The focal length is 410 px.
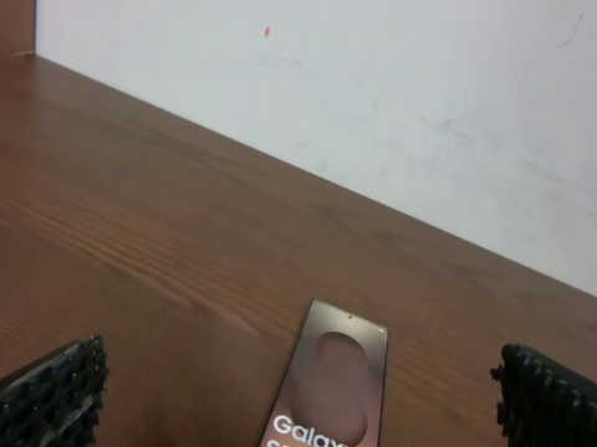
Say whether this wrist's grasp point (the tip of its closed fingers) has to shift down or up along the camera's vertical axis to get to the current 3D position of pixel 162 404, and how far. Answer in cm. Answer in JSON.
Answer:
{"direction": "down", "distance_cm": 7.9}

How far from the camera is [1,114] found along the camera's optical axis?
46.9cm

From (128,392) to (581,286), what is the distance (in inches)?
25.97

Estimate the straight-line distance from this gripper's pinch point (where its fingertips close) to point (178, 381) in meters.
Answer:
0.206

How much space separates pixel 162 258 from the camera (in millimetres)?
361

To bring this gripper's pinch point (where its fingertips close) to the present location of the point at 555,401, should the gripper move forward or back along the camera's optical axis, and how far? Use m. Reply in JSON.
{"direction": "back", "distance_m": 0.020}

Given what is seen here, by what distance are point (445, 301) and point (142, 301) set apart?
320mm

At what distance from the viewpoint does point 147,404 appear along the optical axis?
0.251 meters

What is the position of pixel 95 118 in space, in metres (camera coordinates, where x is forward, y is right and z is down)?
(0.536, -0.267, -0.138)

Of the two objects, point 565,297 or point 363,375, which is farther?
point 565,297

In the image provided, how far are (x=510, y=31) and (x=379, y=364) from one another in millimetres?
437

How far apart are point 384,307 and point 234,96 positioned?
1.271 feet

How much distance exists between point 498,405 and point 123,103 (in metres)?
0.612

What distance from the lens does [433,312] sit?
0.426m

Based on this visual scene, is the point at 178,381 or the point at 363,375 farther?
the point at 363,375

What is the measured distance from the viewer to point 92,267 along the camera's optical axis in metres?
0.327

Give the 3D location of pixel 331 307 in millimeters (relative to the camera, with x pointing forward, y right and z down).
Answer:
(365, 30, 76)

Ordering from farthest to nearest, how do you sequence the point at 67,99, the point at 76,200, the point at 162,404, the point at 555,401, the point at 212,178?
the point at 67,99 > the point at 212,178 > the point at 76,200 > the point at 162,404 > the point at 555,401

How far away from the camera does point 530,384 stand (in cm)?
8.3

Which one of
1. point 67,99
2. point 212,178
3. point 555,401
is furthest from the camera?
point 67,99

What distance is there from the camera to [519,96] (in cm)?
52.0

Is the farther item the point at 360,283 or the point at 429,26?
the point at 429,26

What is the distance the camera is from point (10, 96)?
0.511 m

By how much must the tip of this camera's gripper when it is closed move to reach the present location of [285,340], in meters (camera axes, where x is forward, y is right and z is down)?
(0.236, -0.013, 0.062)

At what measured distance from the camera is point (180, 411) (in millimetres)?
254

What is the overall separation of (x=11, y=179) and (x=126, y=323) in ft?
0.671

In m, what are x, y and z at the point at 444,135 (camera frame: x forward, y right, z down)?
(0.564, 0.207, -0.124)
